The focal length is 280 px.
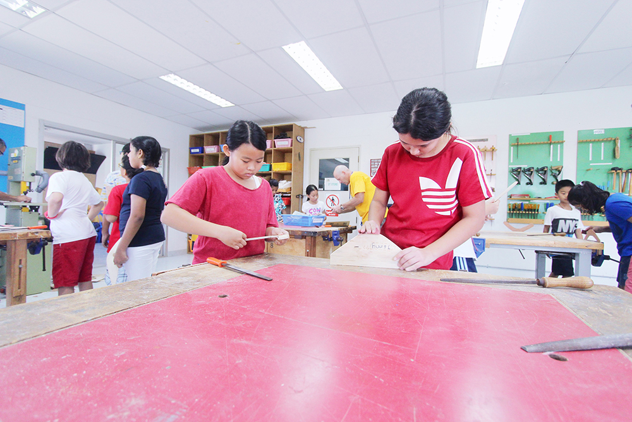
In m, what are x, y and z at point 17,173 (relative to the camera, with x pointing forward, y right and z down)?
(2.58, -2.78, -0.35)

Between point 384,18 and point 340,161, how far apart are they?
2.73m

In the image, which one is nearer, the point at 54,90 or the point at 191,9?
the point at 191,9

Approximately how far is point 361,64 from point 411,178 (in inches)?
101

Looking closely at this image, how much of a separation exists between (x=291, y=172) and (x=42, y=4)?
134 inches

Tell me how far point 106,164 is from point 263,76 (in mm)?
5070

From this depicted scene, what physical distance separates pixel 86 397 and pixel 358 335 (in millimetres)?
384

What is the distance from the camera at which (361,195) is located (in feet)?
10.6

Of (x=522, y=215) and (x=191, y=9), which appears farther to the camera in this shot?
(x=522, y=215)

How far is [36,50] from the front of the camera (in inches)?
119

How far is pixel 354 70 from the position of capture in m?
3.32

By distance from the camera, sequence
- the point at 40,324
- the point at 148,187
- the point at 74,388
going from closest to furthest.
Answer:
the point at 74,388 < the point at 40,324 < the point at 148,187

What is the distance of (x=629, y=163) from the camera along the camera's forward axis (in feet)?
11.3

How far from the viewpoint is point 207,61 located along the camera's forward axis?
3199 millimetres

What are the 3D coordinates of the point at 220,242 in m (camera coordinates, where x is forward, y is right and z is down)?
(1.16, -0.40, 0.13)

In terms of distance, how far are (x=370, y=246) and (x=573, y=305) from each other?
1.87 feet

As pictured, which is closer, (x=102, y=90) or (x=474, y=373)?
(x=474, y=373)

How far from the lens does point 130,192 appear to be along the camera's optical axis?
166cm

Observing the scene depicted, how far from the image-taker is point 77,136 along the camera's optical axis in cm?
532

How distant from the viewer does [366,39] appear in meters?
2.71

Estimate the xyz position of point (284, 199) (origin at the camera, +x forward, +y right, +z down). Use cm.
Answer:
(519, -60, -21)

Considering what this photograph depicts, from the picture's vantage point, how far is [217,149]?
5.47 metres

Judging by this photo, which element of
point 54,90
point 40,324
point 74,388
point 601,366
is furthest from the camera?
point 54,90
